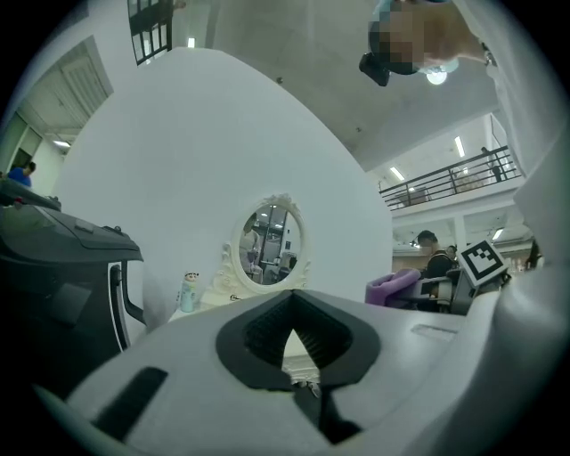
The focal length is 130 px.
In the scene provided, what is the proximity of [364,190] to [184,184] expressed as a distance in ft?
5.980

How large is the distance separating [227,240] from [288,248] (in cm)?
44.7

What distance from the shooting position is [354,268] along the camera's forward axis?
1241 millimetres

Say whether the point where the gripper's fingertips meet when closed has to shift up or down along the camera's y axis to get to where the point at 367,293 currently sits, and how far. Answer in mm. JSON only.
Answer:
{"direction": "down", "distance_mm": 54}

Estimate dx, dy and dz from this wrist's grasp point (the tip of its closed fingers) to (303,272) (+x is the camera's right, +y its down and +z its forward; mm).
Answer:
(105, 298, 867)

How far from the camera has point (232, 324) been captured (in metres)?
0.060

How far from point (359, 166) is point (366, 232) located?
902 millimetres

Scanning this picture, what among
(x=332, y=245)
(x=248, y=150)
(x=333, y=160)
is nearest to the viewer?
(x=248, y=150)

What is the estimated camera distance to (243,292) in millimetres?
792

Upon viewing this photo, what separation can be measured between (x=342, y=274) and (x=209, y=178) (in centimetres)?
131.7

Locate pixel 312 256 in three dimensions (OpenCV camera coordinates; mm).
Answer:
(187, 233, 1031)

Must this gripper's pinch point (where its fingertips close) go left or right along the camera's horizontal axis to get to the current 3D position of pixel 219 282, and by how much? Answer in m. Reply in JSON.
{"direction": "left", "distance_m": 0.431}

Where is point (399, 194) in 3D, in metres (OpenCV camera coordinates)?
(3.452, -0.988, 3.435)

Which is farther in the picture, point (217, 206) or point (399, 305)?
point (217, 206)

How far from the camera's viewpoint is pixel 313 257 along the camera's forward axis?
103.6cm

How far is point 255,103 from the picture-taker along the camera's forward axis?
3.355ft

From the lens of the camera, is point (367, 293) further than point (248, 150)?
No

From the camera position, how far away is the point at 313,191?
3.727 feet

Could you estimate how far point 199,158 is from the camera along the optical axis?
0.757 metres

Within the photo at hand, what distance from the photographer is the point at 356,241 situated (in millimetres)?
1302

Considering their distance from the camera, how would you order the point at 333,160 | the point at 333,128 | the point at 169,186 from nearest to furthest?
the point at 169,186 < the point at 333,160 < the point at 333,128

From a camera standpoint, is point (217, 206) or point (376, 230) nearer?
point (217, 206)

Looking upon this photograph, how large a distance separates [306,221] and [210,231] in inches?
27.27

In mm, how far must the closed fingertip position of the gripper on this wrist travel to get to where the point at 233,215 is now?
808

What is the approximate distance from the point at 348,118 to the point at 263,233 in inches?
195.61

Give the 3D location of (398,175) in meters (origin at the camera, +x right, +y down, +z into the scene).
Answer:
(4.285, -2.000, 4.190)

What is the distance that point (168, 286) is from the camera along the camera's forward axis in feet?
1.906
